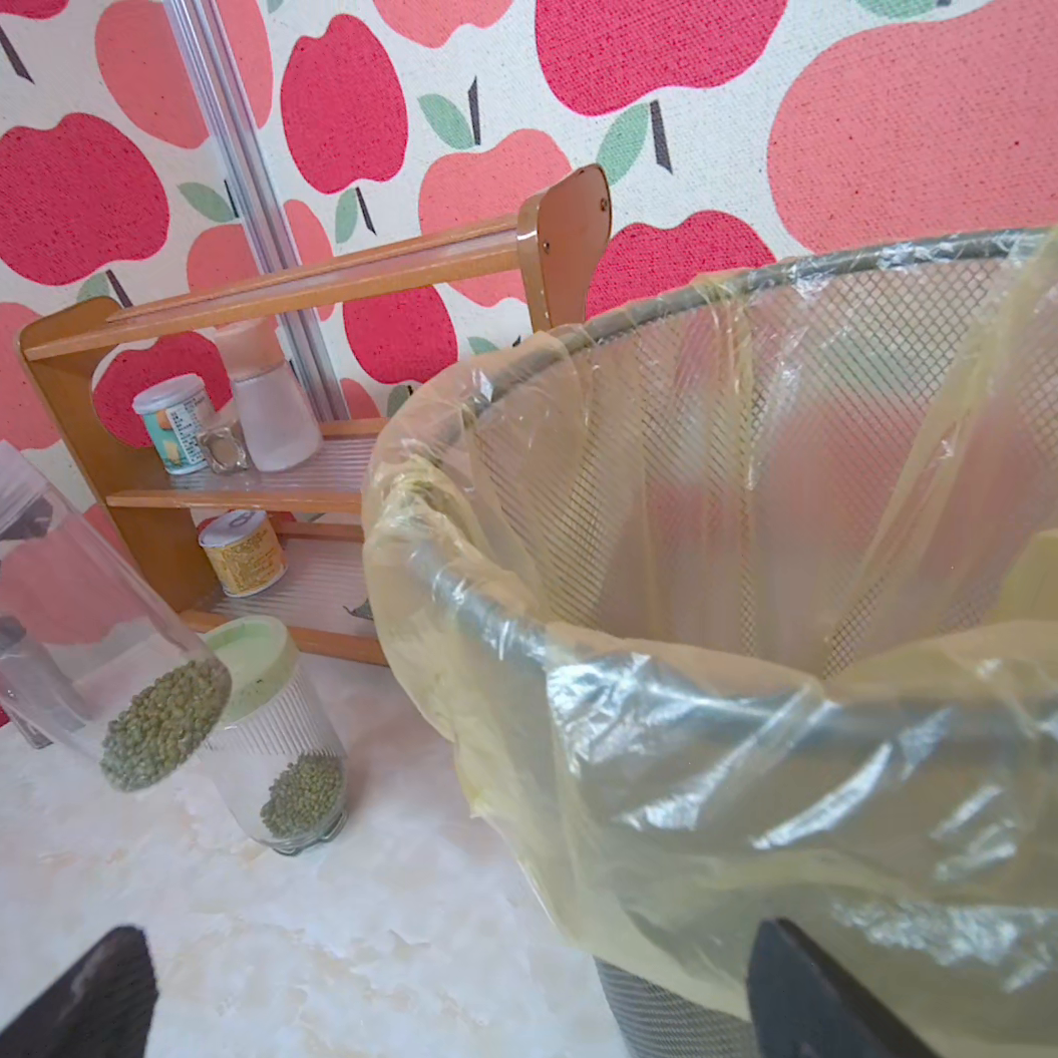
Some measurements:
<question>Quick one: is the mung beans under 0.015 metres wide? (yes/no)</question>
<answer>no</answer>
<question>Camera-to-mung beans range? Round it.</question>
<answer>0.25 metres</answer>
